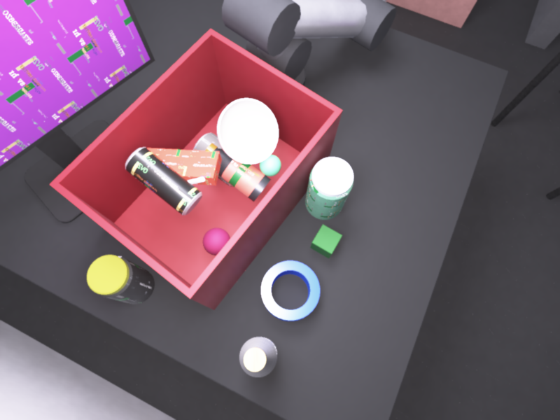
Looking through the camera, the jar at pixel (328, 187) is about 682 mm away.
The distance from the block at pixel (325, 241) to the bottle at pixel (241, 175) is 214 mm.
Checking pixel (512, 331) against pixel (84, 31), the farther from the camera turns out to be pixel (512, 331).
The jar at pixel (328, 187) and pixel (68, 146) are 543 mm apart.
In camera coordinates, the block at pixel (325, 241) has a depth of 755 mm.
